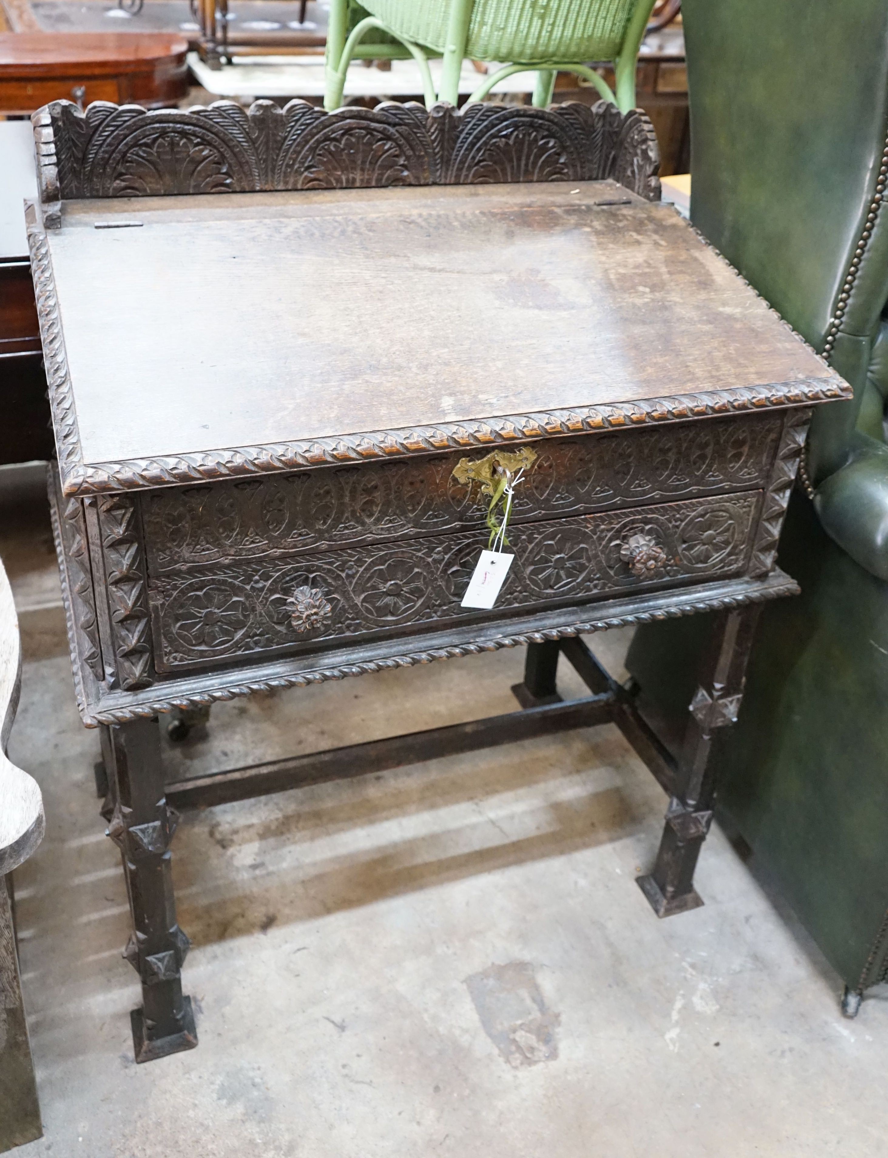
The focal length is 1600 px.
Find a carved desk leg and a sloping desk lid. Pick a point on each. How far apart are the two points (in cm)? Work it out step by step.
Carved desk leg: at (148, 887), depth ≈ 174.9 cm
Sloping desk lid: at (386, 327), depth ≈ 163.8 cm
Gap in the image plane ≈ 65.1 cm
Depth gap = 174.9 - 163.8 = 11.1 cm
Total distance = sqrt(gap in the image plane^2 + depth gap^2) = sqrt(65.1^2 + 11.1^2) = 66.0 cm
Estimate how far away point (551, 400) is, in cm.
158.0
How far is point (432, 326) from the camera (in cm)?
164.9
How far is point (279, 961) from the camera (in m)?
2.001
